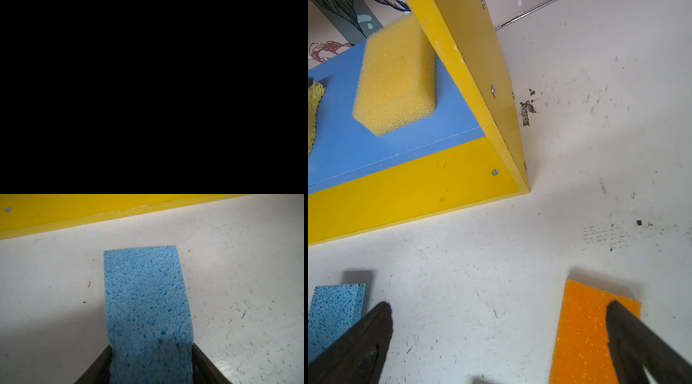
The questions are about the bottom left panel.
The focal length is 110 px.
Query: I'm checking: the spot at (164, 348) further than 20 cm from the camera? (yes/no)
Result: no
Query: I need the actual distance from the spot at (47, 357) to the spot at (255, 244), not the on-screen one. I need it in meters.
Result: 0.285
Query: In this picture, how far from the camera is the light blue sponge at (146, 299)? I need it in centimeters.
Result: 9.8
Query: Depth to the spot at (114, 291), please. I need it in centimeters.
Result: 9.8
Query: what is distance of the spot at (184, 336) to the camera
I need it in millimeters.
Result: 90
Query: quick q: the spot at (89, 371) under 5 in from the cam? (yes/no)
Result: yes
